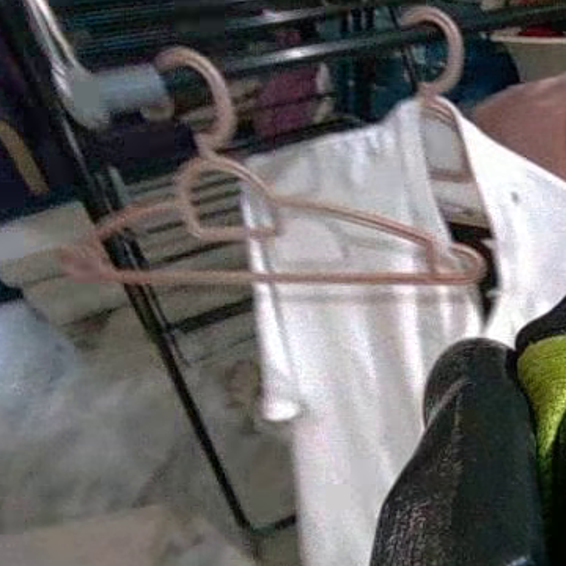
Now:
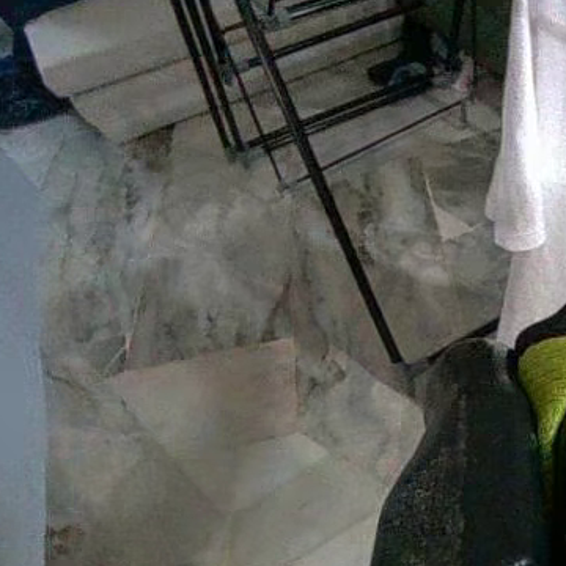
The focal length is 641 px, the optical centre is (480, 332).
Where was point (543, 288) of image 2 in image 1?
[313, 455]
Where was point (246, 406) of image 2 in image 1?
out of view
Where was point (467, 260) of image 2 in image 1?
hidden
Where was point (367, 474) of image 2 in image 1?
out of view
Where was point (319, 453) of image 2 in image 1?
out of view
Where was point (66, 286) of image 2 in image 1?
out of view
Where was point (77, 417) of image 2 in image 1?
out of view
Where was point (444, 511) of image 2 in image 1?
on the gripper
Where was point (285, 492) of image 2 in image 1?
out of view
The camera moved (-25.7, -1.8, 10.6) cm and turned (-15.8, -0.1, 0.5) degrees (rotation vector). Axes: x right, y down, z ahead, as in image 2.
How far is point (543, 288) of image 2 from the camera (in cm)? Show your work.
Same point in image 1: (313, 455)
Lens distortion: small
Corrected for the turn = (313, 455) rotated by (15.8, 0.1, -0.5) degrees = (317, 278)
Disparity in x = 317 − 543 = -226 px
Pixels from centre = 317 − 480 = -163 px
Depth = (focal length × move right − pixels from centre × move ahead) ÷ disparity = (641 × (-25.7) − (-163) × 10.6) ÷ (-226) = (-16473.7 − (-1727.8)) ÷ (-226) = -14745.9 ÷ (-226) = 65.2 cm
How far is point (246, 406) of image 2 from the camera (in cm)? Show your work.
Same point in image 1: out of view, so can't triangulate
Estimated depth ≈ 102.3 cm
